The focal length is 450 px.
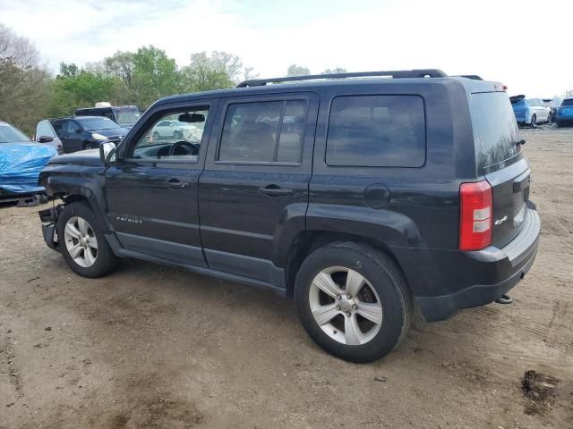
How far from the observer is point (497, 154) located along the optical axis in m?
2.93

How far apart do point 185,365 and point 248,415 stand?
733mm

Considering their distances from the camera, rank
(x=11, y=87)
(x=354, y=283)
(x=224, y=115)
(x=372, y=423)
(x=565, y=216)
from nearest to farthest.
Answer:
(x=372, y=423)
(x=354, y=283)
(x=224, y=115)
(x=565, y=216)
(x=11, y=87)

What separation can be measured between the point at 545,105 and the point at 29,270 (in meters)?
28.8

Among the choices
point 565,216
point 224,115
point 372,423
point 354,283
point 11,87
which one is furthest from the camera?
point 11,87

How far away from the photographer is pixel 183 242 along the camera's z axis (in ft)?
13.1

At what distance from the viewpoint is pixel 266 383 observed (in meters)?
2.95

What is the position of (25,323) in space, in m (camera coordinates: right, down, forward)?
(-2.26, 0.95, 3.89)

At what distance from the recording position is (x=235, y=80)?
67750 millimetres

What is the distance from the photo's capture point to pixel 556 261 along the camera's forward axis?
4.73 m

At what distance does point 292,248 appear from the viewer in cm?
331

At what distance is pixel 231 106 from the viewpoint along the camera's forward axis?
3650 mm

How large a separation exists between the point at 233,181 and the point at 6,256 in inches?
158

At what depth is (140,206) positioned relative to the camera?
13.8ft

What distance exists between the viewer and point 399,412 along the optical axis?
2.63 meters

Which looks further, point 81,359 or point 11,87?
point 11,87

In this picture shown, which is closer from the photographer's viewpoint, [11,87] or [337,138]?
[337,138]

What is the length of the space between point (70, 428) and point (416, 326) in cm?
252

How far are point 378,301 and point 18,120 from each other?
107ft

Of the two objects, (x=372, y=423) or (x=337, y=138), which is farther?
(x=337, y=138)

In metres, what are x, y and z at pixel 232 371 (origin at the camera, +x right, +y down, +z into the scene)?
(-0.37, 1.08, 3.10)

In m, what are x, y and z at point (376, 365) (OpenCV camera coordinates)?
(0.62, 1.04, 3.10)

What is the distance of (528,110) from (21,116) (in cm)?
3028
